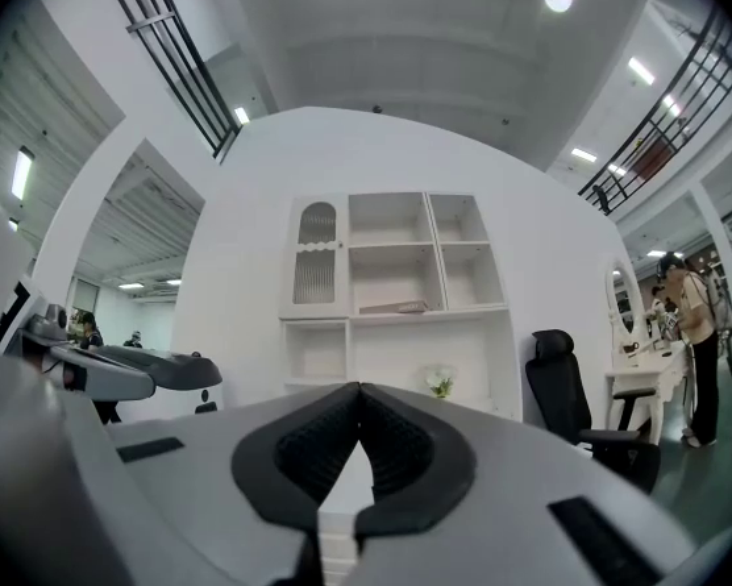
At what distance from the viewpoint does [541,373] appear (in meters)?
0.767

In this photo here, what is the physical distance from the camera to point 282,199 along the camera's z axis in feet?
4.284

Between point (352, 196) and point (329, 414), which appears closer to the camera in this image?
point (329, 414)

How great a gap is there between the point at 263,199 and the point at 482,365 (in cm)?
181.1

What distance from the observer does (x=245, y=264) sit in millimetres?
1165

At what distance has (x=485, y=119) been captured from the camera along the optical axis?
3.130 metres

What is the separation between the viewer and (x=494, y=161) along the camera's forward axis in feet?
4.454

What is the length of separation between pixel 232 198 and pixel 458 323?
1.909m

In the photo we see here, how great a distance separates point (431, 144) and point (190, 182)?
6.874 feet

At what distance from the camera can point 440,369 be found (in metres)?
0.768

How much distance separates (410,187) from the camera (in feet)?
4.169

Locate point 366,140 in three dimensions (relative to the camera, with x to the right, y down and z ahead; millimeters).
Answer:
(8, -1334, 1473)

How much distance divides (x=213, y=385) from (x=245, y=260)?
78.2 cm

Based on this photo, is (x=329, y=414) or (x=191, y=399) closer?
(x=329, y=414)

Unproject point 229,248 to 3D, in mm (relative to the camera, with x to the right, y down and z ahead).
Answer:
(-960, -312, 1217)

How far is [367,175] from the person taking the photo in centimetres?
132.4

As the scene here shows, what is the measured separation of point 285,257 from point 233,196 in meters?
1.092

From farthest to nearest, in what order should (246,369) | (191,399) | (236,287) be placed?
1. (236,287)
2. (246,369)
3. (191,399)

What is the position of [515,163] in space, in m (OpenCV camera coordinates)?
(1.362, -1.163, 1.353)

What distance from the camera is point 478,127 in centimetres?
331.7

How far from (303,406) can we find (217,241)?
164.7cm

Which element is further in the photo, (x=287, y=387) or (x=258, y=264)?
(x=258, y=264)

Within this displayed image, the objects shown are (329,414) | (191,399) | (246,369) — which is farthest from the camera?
(246,369)
